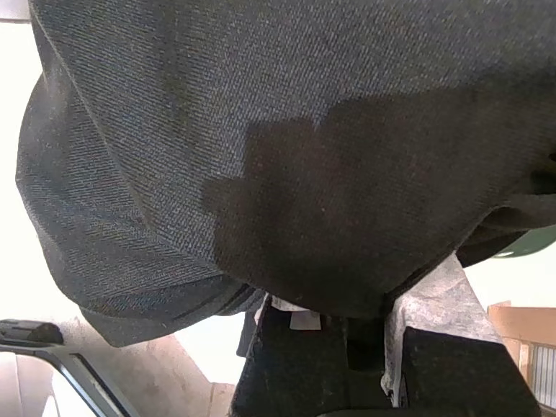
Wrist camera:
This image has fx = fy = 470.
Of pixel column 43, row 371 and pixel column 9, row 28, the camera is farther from pixel column 9, row 28.
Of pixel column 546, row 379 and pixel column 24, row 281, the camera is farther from pixel column 24, row 281.
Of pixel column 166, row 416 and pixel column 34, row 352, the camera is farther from pixel column 166, row 416.
